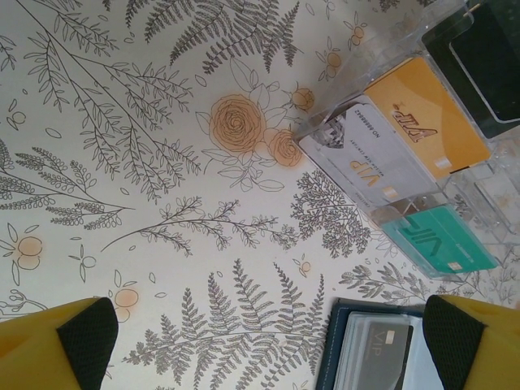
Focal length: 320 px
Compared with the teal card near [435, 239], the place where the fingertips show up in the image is lower.
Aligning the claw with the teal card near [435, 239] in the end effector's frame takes 13.9 centimetres to the right and 7.3 centimetres down.
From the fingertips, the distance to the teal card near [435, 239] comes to 21.5 centimetres.
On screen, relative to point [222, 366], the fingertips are higher.
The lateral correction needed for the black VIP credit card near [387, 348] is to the right.
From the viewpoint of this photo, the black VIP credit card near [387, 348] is 26.0 centimetres away.
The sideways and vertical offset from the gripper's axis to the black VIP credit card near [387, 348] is 10.1 centimetres to the right and 15.6 centimetres down.
